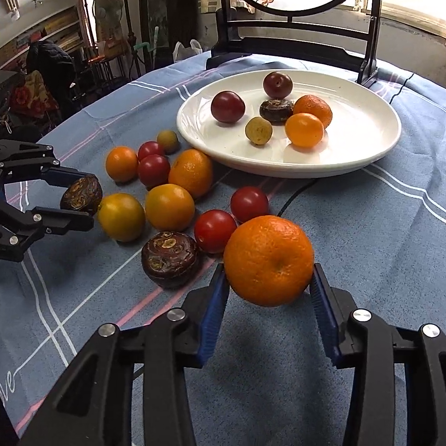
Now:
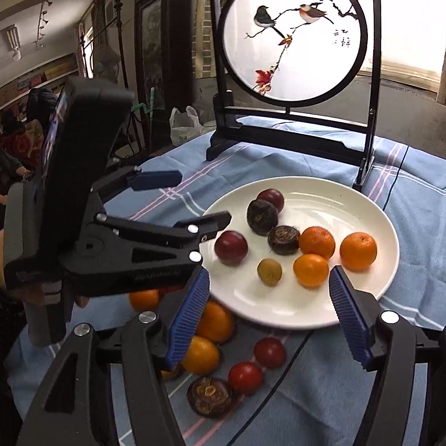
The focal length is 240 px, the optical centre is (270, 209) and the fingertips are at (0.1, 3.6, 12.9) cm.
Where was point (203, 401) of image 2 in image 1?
[158, 256]
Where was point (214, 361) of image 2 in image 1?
[186, 216]
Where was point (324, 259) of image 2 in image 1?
[319, 120]
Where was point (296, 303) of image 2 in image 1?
[287, 161]
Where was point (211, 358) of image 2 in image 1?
[182, 209]
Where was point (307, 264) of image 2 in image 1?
[299, 121]
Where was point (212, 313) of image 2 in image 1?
[190, 158]
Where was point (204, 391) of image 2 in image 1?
[162, 244]
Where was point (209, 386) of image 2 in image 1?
[170, 239]
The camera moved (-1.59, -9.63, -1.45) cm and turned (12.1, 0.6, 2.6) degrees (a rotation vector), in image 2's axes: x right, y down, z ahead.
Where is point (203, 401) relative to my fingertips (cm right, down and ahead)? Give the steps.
Match in image 1: (158, 256)
Lens distortion: too large to triangulate
Depth ≈ 14.3 cm
Right of the camera ≈ -5.4 cm
Down from the camera ≈ 15.7 cm
Offset = (right, down, depth) − fingertips = (-5.4, 15.7, 14.3) − (0.1, 3.6, 12.9) = (-5.5, 12.1, 1.4) cm
Is that point where the fingertips would close? no
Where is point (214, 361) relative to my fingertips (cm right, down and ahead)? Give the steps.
Match in image 1: (186, 216)
Lens distortion: too large to triangulate
Depth ≈ 17.5 cm
Right of the camera ≈ -4.9 cm
Down from the camera ≈ 13.3 cm
Offset = (right, down, depth) − fingertips = (-4.9, 13.3, 17.5) − (0.1, 3.6, 12.9) = (-5.0, 9.7, 4.6) cm
Is that point where the fingertips would close? no
